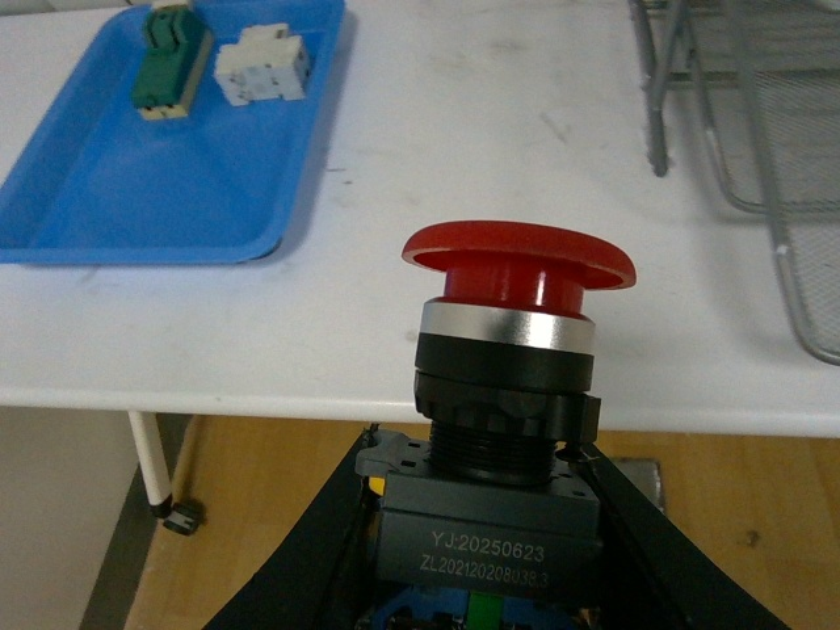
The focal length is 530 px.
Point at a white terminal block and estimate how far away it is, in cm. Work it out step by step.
Location: (265, 68)
Edges: (216, 68), (307, 59)
Span in pixels = sqrt((307 - 216)**2 + (68 - 59)**2) = 91 px
True span ~ 8.5 cm
Distance = focal length * true span / span in pixels = 530 * 8.5 / 91 = 49.5 cm
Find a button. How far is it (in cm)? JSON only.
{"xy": [519, 257], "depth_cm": 7.8}
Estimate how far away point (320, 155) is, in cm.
46.1
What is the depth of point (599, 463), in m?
0.086
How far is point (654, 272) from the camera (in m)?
0.358
